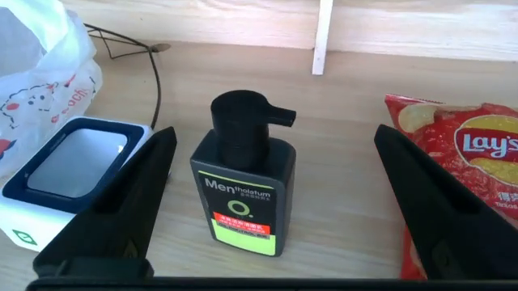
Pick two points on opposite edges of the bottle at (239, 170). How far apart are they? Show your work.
Physical size ≈ 6.4 cm
Opposite edges: (192, 166), (293, 176)
Size in pixels = √((293 − 192)² + (176 − 166)²) = 101 px
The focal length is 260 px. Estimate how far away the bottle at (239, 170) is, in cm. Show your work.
Distance from the camera = focal length × physical size ÷ size in pixels = 260 × 6.4 ÷ 101 = 16.5 cm
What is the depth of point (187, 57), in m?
0.499
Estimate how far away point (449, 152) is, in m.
0.208
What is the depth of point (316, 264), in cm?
21.9
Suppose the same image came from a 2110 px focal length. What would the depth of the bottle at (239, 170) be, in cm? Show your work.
Distance from the camera = focal length × physical size ÷ size in pixels = 2110 × 6.4 ÷ 101 = 133.7 cm
